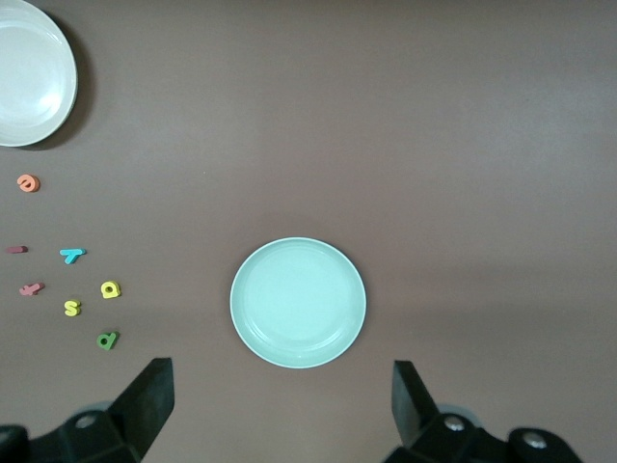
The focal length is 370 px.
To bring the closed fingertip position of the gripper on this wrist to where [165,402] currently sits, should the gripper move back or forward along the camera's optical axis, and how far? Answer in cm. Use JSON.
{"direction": "back", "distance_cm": 2.1}

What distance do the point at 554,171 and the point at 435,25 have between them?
26.7cm

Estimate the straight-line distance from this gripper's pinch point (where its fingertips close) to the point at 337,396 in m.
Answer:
0.469

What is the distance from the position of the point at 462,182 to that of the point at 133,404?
51.8cm

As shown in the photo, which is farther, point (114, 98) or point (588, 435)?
point (588, 435)

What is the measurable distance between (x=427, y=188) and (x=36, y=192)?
1.928 feet

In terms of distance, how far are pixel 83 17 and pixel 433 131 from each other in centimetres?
52.4

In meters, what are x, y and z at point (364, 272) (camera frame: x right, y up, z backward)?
(0.081, -0.059, -0.559)

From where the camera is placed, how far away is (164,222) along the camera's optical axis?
0.561 m

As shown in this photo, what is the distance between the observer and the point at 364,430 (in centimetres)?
59.1

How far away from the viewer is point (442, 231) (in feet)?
1.795

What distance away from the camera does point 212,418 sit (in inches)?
23.59

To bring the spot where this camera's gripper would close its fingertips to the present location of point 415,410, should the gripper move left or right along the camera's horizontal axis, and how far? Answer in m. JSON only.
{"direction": "right", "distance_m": 0.043}

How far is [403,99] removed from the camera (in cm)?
52.5

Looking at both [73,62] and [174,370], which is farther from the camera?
[174,370]

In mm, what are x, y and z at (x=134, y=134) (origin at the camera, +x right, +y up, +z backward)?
(-259, 145, -545)

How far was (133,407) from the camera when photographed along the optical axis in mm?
116

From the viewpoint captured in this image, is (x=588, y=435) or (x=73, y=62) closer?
(x=73, y=62)

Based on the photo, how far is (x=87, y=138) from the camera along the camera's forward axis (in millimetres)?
549

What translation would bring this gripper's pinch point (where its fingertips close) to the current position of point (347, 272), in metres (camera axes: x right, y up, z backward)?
(0.064, 0.002, -0.384)

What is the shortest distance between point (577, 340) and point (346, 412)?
1.213 feet

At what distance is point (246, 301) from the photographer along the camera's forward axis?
56.1cm

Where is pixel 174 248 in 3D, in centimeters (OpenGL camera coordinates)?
(-20.6, -2.3, -56.6)

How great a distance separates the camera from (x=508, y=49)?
51.2cm

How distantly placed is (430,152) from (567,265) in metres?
0.264
